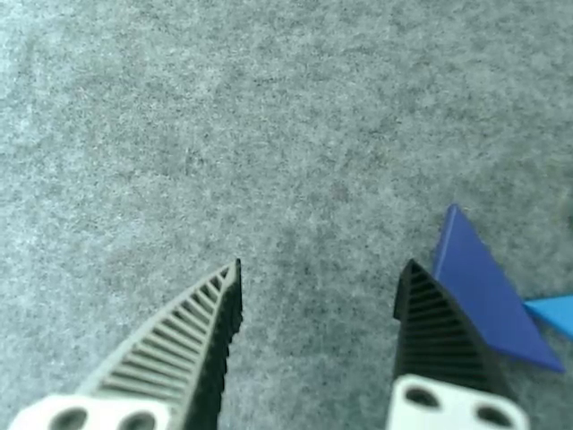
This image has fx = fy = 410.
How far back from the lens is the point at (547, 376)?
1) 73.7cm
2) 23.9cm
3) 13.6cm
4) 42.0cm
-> 3
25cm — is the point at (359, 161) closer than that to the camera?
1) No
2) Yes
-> 2
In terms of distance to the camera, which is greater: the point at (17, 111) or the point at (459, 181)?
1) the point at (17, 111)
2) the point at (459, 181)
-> 1
